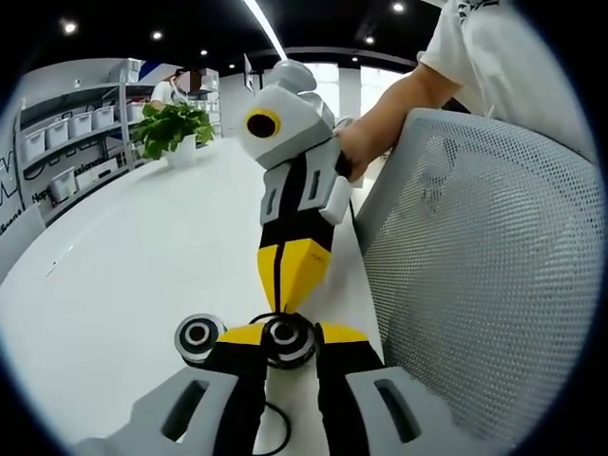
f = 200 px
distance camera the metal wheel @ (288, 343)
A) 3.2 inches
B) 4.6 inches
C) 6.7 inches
B) 4.6 inches
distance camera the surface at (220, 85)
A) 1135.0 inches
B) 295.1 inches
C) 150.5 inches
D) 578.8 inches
C) 150.5 inches
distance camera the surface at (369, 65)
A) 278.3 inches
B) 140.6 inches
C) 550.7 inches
B) 140.6 inches
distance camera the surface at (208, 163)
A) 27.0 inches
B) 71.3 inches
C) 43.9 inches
A) 27.0 inches
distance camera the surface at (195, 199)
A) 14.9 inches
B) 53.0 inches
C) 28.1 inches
A) 14.9 inches
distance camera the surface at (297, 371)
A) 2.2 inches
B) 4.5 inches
B) 4.5 inches
